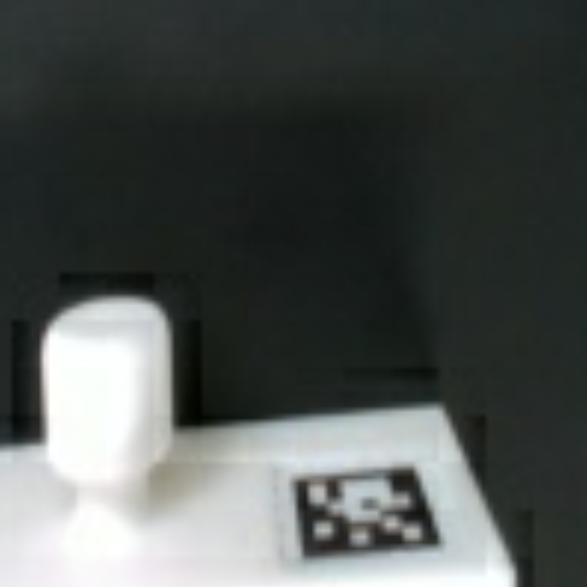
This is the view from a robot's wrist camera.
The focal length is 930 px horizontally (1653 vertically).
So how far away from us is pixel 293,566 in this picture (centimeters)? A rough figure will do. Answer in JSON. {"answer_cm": 13}
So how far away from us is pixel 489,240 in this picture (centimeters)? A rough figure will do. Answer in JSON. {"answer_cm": 16}
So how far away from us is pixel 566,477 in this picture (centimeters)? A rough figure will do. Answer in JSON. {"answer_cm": 17}
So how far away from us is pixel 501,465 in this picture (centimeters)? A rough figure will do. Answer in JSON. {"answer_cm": 17}
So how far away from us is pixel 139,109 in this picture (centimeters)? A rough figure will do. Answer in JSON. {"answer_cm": 16}
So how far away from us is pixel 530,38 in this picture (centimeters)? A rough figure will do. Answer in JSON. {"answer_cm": 16}
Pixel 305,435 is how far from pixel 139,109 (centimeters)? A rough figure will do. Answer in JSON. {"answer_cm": 4}
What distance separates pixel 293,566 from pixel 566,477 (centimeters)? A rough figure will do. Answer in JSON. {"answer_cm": 6}
